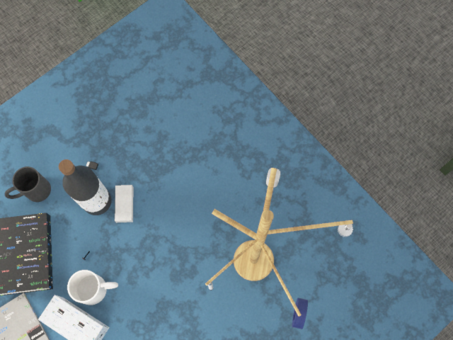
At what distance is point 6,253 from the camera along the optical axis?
1.415 m

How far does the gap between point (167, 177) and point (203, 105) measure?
225 mm

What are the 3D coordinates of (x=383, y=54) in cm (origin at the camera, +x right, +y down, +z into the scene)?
(67.4, -49.8, 247.6)

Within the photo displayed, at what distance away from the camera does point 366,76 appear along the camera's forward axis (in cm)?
244.5

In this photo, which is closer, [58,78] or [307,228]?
[307,228]

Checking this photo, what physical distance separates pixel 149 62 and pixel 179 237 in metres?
0.501

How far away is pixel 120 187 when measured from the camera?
58.20 inches

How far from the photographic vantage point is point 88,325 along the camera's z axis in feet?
4.348

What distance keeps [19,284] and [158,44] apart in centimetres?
73.9

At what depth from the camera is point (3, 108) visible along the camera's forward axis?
156.6 cm

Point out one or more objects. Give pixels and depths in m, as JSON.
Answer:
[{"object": "mug", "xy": [88, 287], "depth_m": 1.421}, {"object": "box", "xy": [124, 203], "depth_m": 1.466}]

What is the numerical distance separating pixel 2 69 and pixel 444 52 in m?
1.897

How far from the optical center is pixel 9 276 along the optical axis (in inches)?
55.08

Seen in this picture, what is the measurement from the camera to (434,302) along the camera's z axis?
1414mm

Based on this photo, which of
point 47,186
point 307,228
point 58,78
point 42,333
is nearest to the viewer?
point 307,228

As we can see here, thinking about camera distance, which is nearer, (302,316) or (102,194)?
(302,316)

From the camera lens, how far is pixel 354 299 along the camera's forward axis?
1.416m

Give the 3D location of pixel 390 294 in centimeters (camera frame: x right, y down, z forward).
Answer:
(40.4, 30.6, 142.0)
